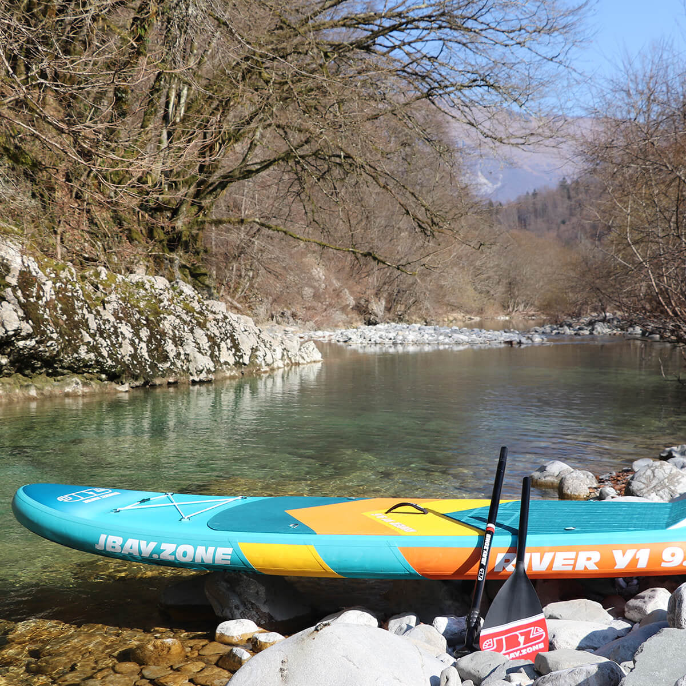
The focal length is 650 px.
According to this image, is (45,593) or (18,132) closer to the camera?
(45,593)

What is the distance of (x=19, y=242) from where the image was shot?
27.3ft

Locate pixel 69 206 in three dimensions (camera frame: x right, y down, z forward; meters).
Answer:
(-3.30, -1.65, 7.86)

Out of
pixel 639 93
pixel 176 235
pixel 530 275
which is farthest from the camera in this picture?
pixel 530 275

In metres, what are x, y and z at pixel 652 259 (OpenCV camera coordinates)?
(3.51, -0.94, 7.38)

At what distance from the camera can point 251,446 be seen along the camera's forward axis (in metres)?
6.51

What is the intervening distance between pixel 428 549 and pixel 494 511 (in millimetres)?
350

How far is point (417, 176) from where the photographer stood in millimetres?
11578

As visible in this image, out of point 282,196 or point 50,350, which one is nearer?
point 50,350

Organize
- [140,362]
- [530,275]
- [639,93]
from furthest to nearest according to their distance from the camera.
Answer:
[530,275]
[140,362]
[639,93]

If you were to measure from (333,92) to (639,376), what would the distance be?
749 centimetres

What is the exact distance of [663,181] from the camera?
8.63 meters

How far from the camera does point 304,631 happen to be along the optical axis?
2.23 m

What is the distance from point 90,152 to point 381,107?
5.20 m

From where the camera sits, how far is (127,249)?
11.0 m

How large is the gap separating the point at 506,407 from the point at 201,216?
696 cm

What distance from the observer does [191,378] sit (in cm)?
1075

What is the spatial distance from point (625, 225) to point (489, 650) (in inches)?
279

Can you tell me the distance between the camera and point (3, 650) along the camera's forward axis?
8.78ft

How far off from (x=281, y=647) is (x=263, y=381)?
30.8 ft

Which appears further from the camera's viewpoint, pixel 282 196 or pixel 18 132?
pixel 282 196

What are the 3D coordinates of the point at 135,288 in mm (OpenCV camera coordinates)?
(-3318, -863, 10391)

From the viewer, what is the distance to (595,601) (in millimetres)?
3004
